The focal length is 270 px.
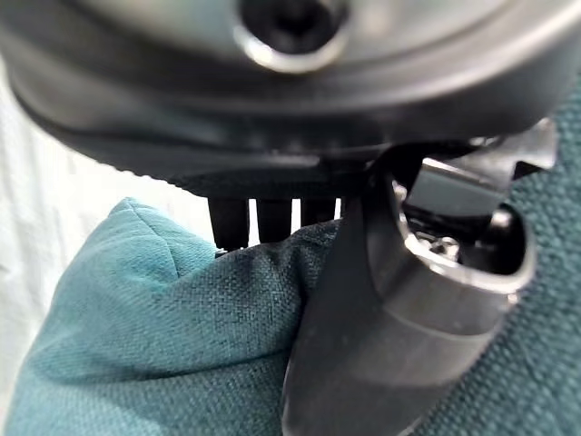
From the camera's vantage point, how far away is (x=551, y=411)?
0.215ft

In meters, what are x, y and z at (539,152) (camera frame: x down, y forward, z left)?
(-0.017, 0.062, -0.053)

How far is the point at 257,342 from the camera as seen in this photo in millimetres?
77

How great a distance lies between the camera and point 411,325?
61mm

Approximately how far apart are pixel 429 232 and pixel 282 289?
0.139 feet

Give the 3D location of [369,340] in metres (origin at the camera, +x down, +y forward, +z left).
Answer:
(0.027, 0.067, -0.016)

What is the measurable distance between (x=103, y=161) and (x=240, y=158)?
3.1cm

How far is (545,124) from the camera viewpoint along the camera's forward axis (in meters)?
0.062

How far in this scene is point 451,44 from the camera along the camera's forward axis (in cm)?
4.5

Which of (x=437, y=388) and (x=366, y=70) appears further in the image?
(x=437, y=388)

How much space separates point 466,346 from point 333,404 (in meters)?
0.041

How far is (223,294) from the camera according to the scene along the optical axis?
0.246ft

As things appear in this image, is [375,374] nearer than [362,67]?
No

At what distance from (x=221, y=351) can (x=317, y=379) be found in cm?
2.9

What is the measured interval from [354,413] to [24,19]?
109 millimetres

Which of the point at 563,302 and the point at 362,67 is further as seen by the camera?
the point at 563,302

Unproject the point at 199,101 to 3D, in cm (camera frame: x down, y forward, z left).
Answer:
(-2.2, 4.9, 1.8)

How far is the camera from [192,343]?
0.236 feet

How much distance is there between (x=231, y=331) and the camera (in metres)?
0.075

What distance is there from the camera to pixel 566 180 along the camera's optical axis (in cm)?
7.2
